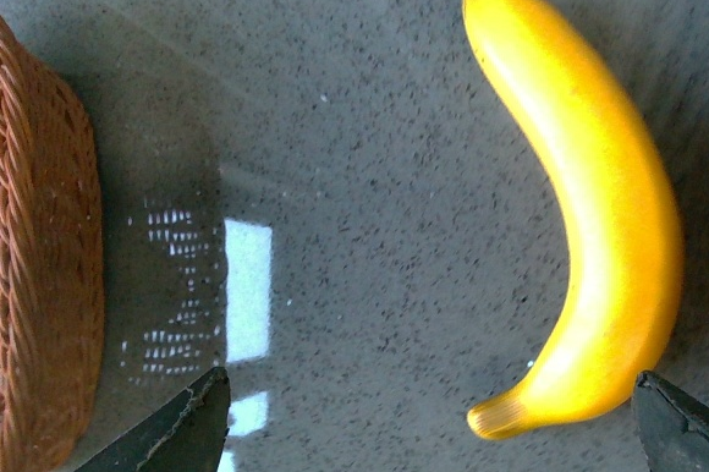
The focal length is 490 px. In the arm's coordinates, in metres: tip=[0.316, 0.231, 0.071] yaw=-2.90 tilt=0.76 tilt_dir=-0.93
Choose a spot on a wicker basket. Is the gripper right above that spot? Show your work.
Wicker basket: at (50, 190)
Going straight down, the gripper lands at: (506, 369)
Offset right in the picture ≈ -0.218 m
Offset up in the picture ≈ 0.088 m
Picture right, in the arm's axes = (cos(yaw), sin(yaw)) = (cos(-2.90), sin(-2.90)) = (-0.971, -0.239)
Picture up, in the arm's axes = (-sin(yaw), cos(yaw)) = (0.239, -0.971)
Move = offset right × picture right + offset up × picture up = -0.218 × (-0.971, -0.239) + 0.088 × (0.239, -0.971) = (0.233, -0.033) m
New position = tip + move = (0.316, 0.231) + (0.233, -0.033) = (0.549, 0.198) m
Length of the move = √(0.233² + (-0.033)²) = 0.235 m
Lined up (within 0.02 m)? 0.235 ≥ 0.02, so no
